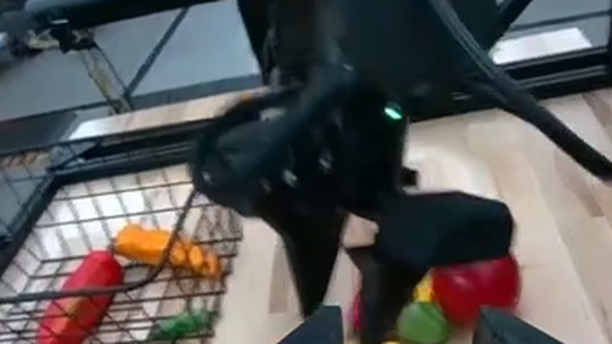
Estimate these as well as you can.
point [235, 302] camera depth - 20.2 inches
point [490, 213] camera depth - 9.9 inches
point [284, 299] camera depth - 19.7 inches
point [58, 229] camera depth - 27.1 inches
